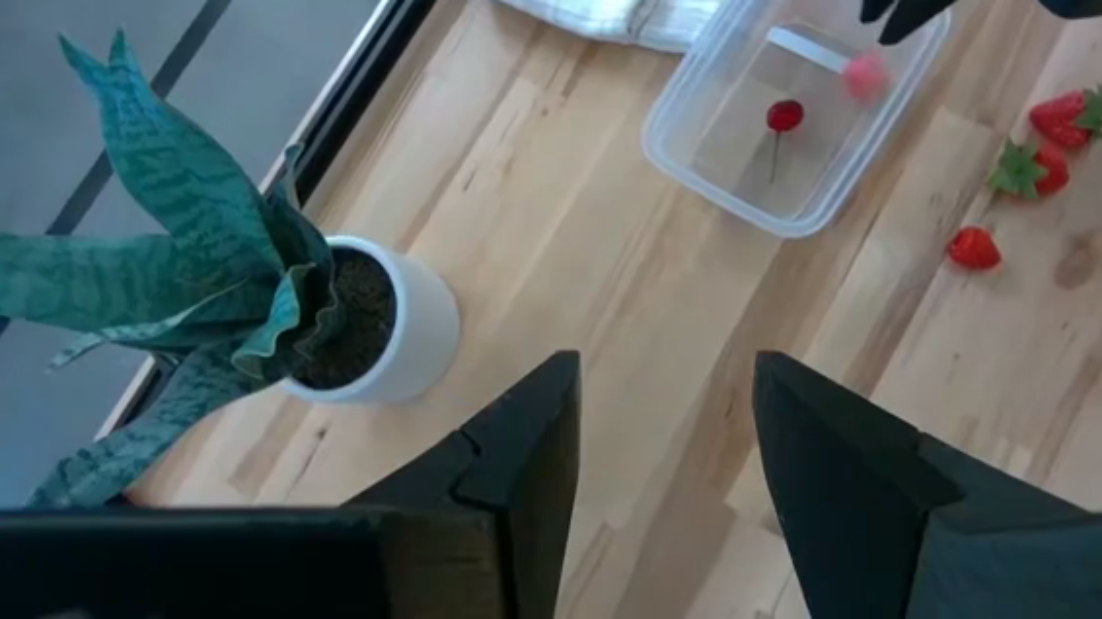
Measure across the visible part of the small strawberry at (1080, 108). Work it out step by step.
Actual size ≈ 3.1 cm
Endpoints: (1076, 90), (1089, 141)
Size in the image = √((1089 - 1076)² + (141 - 90)²) = 53 px
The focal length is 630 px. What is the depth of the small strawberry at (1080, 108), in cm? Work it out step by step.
Depth = focal length × actual size / size in the image = 630 × 3.1 / 53 = 36.8 cm
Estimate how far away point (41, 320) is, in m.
0.265
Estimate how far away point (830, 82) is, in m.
0.414
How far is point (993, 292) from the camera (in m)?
0.369
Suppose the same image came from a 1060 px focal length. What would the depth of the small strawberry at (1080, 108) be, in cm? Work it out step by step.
Depth = focal length × actual size / size in the image = 1060 × 3.1 / 53 = 62.0 cm
